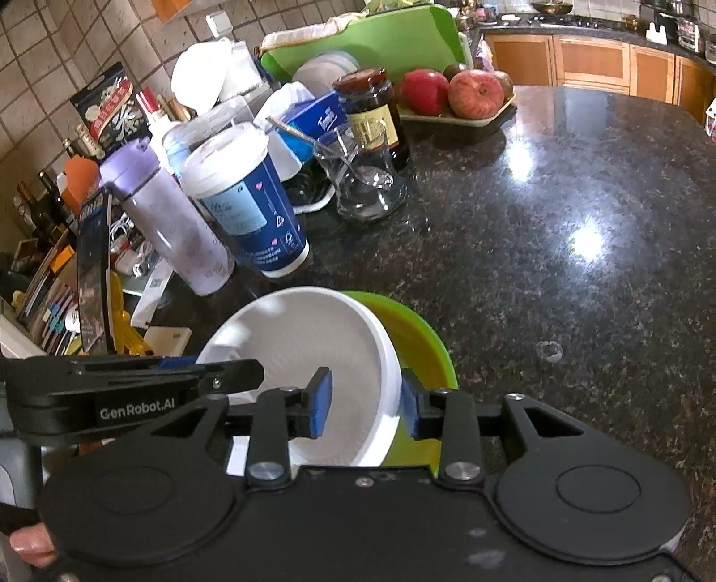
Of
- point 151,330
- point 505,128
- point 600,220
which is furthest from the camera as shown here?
point 505,128

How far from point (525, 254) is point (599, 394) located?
138 mm

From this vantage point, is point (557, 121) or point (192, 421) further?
point (557, 121)

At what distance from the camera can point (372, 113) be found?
348 millimetres

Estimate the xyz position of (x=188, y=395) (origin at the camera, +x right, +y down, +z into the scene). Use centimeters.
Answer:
(-7.6, 4.2, 12.3)

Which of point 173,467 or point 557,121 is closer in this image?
point 173,467

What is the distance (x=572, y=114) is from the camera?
395mm

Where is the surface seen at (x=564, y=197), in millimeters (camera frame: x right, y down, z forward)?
(207, -104, 297)

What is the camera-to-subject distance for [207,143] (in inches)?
10.86

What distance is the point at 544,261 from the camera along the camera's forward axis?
0.849ft

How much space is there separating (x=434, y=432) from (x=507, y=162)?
1.210 feet

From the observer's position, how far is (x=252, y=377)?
0.181 m

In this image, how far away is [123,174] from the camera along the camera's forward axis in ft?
0.797

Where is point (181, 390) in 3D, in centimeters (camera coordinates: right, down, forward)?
(-7.8, 3.9, 12.0)

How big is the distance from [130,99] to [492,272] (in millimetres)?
1048

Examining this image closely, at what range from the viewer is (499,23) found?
1.681 m

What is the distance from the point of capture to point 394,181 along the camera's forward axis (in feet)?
1.195

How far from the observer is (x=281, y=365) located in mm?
191

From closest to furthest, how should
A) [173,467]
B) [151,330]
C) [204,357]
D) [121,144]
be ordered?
[173,467], [204,357], [151,330], [121,144]

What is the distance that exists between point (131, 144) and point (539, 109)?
0.562 meters

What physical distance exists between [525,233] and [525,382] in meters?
0.147

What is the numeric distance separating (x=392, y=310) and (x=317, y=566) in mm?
205
